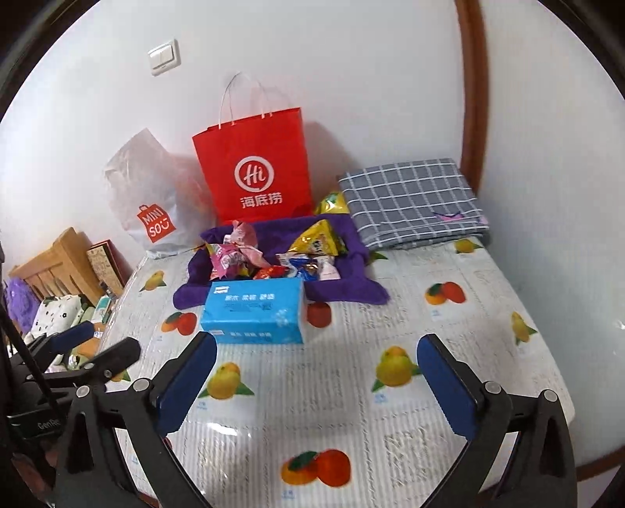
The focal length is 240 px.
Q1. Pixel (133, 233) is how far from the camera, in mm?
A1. Looks like 493 millimeters.

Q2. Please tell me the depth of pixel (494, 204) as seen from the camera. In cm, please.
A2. It's 52.7 centimeters away.

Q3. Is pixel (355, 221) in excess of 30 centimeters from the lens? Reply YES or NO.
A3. YES

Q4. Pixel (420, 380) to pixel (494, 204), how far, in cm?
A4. The distance is about 54.6 centimeters.

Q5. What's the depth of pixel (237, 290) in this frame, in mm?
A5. I'd estimate 356 millimeters.

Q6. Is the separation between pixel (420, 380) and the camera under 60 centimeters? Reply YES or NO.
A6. YES

